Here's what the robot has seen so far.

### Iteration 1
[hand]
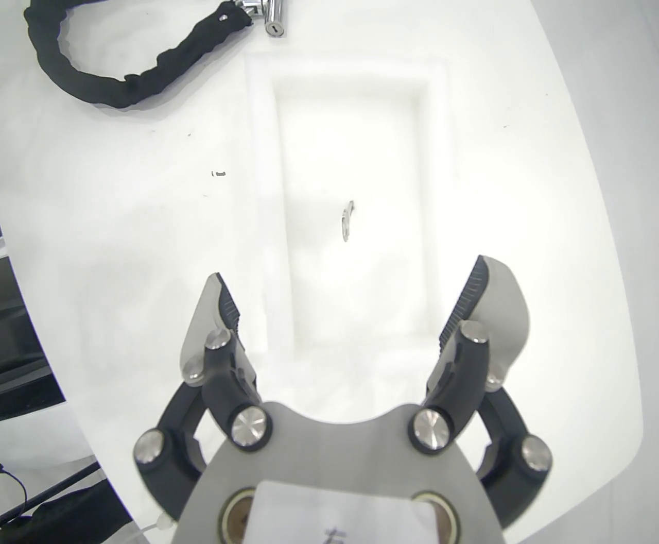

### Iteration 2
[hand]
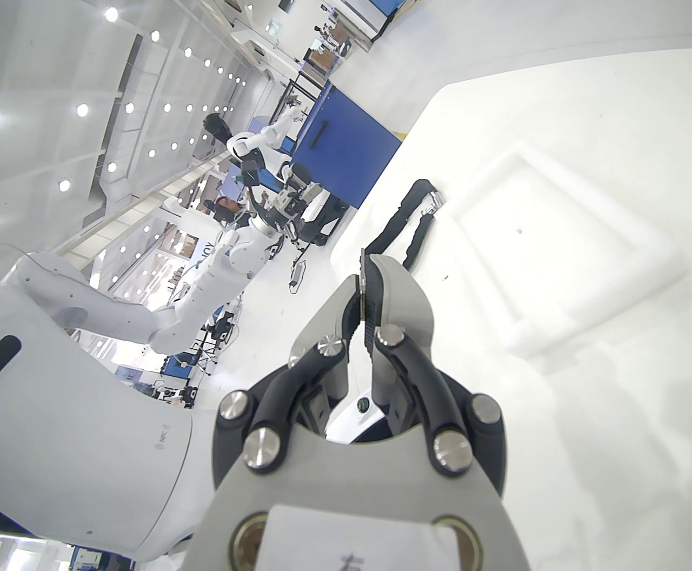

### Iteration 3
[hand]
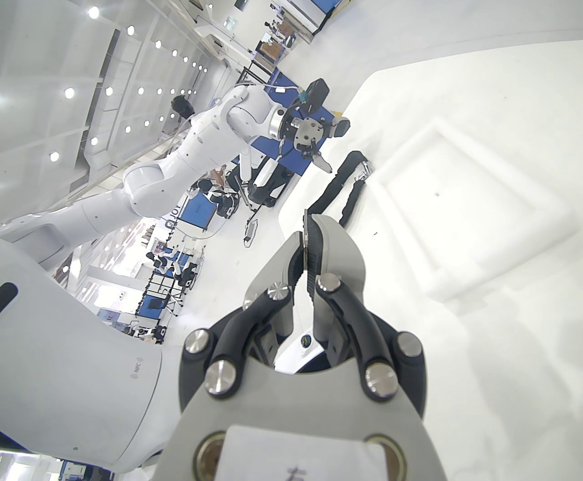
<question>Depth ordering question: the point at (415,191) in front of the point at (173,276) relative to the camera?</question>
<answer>Yes</answer>
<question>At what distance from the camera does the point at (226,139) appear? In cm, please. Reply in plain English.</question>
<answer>The depth is 50.1 cm.</answer>
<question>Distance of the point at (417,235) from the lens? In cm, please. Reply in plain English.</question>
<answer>32.6 cm from the camera.</answer>
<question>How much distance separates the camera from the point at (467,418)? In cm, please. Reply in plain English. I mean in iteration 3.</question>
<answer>I'd say 19.7 cm.</answer>
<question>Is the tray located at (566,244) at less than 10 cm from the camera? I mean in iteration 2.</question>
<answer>No</answer>
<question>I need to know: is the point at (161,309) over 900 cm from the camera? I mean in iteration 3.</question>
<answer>No</answer>
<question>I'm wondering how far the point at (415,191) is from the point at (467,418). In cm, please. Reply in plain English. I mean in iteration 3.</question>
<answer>approx 30.0 cm</answer>
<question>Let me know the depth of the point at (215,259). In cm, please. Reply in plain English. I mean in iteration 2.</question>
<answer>About 57.0 cm.</answer>
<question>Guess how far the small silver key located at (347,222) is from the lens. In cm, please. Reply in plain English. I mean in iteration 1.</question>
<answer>Close to 21.6 cm.</answer>
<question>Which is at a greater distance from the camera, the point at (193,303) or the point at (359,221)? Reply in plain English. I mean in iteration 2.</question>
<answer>Probably the point at (359,221).</answer>
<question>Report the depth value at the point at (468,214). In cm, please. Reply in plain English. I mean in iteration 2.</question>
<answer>Its depth is about 40.8 cm.</answer>
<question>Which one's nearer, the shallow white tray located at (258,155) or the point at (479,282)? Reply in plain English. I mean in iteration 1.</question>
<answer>The point at (479,282) is nearer the lens.</answer>
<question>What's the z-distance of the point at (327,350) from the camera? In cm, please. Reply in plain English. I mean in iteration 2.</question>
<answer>I'd say 8.4 cm.</answer>
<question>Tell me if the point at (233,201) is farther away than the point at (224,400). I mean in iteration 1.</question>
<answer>Yes</answer>
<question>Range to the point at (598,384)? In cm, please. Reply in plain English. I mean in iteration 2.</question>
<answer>About 21.3 cm.</answer>
